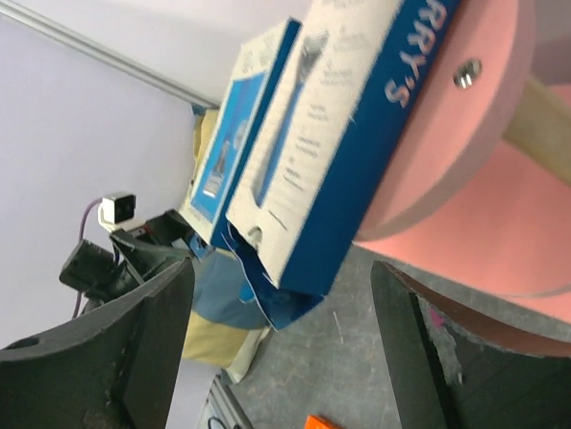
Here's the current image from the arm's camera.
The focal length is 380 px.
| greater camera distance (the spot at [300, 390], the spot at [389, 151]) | The spot at [300, 390]. |
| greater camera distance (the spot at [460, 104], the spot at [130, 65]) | The spot at [130, 65]. |
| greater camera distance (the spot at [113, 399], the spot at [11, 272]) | The spot at [11, 272]. |
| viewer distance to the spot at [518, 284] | 281 millimeters. |
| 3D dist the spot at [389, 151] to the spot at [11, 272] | 964 millimeters. |
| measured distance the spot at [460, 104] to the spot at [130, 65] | 908 millimeters. |
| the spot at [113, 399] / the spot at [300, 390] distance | 757 millimeters. |
